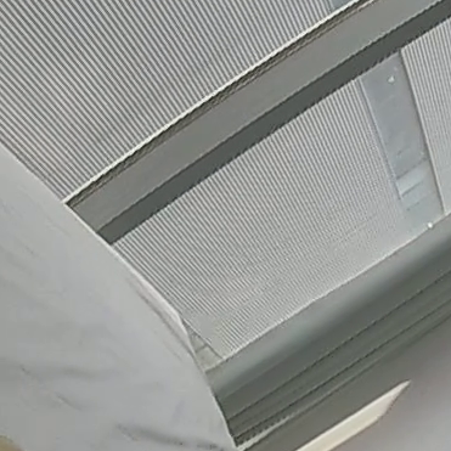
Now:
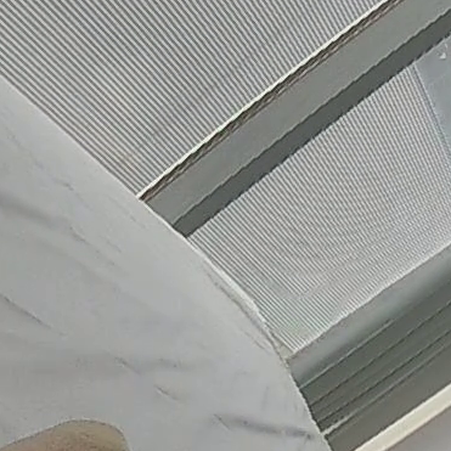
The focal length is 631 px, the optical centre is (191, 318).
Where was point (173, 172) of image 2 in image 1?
[103, 176]
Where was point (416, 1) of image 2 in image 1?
[364, 18]
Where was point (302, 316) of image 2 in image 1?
[226, 327]
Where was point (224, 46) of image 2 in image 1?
[159, 55]
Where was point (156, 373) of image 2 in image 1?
[58, 381]
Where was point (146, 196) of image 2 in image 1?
[73, 200]
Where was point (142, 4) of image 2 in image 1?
[79, 7]
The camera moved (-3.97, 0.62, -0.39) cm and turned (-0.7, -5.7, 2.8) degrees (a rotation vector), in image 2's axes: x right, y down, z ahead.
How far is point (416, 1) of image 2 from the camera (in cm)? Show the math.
Match in image 1: (364, 18)
Lens distortion: too large to triangulate
Depth by eye ≈ 138.2 cm
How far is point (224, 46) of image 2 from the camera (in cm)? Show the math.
Match in image 1: (159, 55)
Lens distortion: too large to triangulate
Depth by eye ≈ 138.9 cm
